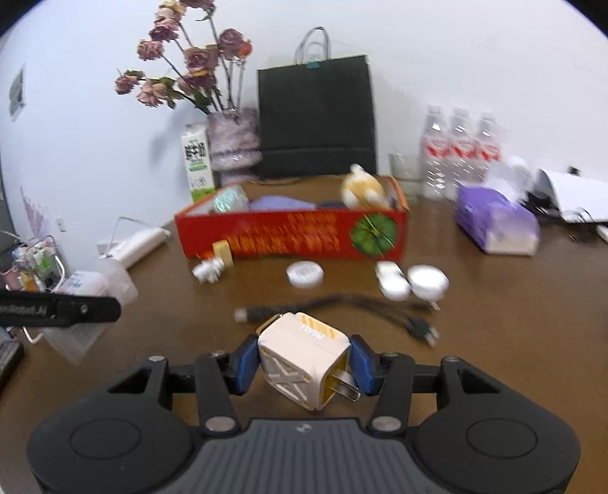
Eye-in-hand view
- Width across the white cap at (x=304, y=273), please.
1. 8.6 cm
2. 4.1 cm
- 2
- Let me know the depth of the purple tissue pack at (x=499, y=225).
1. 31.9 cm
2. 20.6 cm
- 1
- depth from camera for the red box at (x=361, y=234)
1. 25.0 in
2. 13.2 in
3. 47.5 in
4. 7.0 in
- 2
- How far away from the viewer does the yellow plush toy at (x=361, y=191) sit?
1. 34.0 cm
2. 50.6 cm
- 1
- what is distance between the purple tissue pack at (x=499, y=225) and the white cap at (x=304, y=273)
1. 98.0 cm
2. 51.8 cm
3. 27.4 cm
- 3
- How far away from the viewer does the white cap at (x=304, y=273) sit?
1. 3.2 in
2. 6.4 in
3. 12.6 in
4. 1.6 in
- 3
